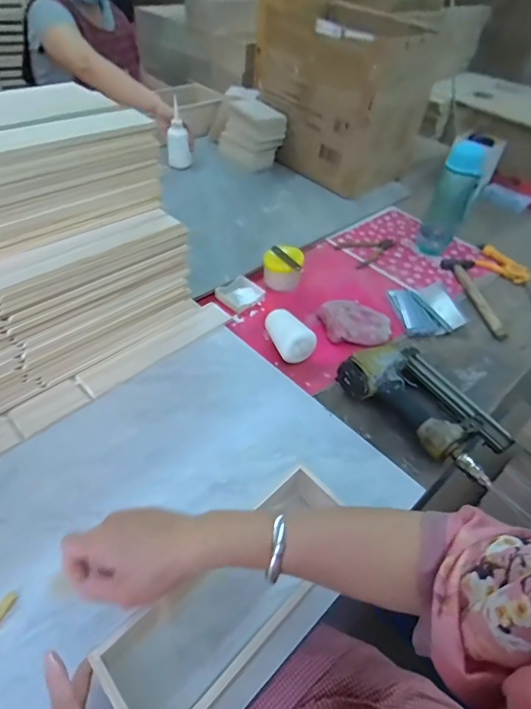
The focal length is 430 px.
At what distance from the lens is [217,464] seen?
1.854 feet

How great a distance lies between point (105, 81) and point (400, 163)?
0.86m

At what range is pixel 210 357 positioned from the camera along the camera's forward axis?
69.2cm

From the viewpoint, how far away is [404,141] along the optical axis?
1.22 meters

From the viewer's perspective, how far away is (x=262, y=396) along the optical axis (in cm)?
63.5

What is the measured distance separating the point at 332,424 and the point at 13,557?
0.42 metres

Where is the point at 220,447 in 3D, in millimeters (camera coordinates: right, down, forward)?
(-61, 126, 579)

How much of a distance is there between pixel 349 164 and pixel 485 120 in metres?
0.46

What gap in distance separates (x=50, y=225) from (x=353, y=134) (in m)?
0.80

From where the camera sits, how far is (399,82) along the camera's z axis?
1033 mm

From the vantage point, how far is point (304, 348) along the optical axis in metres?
0.71

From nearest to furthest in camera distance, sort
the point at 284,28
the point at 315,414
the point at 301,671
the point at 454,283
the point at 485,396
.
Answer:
1. the point at 301,671
2. the point at 315,414
3. the point at 485,396
4. the point at 454,283
5. the point at 284,28

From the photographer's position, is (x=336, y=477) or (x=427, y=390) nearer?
(x=336, y=477)

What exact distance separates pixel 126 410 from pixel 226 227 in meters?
0.57

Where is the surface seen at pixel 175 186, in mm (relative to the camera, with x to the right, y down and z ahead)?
(-233, -437, 1114)

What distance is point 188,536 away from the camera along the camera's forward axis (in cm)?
35.0

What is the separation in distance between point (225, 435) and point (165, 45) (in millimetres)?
1827

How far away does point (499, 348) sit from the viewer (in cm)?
79.2

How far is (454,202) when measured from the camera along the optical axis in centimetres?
94.8

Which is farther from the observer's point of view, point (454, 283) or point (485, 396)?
point (454, 283)

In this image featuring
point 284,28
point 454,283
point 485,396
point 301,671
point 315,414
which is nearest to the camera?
point 301,671

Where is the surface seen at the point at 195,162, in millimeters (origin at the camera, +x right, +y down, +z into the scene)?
(-196, -535, 1195)

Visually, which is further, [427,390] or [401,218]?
[401,218]
